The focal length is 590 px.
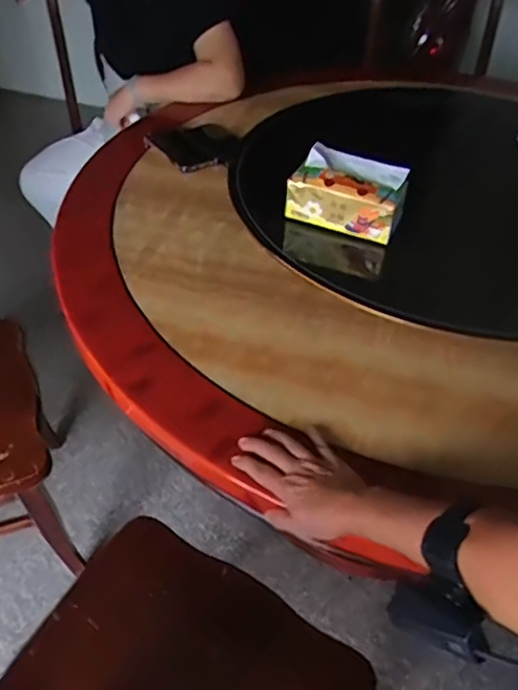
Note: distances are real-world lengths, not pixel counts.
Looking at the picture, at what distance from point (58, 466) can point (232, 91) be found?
984 millimetres

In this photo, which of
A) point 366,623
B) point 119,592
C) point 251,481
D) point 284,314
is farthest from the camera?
point 366,623

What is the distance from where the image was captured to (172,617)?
91.8 cm

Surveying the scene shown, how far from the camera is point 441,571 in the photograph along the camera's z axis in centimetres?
43.8

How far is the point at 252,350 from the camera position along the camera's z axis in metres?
0.752

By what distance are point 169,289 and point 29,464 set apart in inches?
17.27

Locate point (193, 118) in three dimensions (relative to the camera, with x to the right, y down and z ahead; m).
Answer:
(-0.134, -0.468, 1.214)

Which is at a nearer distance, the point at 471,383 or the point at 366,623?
the point at 471,383

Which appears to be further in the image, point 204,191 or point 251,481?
point 204,191

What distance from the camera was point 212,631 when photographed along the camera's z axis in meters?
0.907

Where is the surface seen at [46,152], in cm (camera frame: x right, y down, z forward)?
(-59.5, -53.9, 164.3)

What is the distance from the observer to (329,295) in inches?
30.81

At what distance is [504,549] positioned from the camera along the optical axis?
397mm

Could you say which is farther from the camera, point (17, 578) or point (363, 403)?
point (17, 578)

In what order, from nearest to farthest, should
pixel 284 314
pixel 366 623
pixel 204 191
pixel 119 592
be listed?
pixel 284 314
pixel 119 592
pixel 204 191
pixel 366 623

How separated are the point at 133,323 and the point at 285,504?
1.067 ft

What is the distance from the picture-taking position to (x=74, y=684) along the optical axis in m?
0.890

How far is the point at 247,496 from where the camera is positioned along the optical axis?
2.028 ft

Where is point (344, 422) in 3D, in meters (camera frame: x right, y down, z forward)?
(0.097, 0.089, 0.673)

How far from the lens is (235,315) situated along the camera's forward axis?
0.791m

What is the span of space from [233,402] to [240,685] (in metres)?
0.494

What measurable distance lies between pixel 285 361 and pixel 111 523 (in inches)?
34.09

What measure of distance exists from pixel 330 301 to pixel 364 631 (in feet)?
2.536
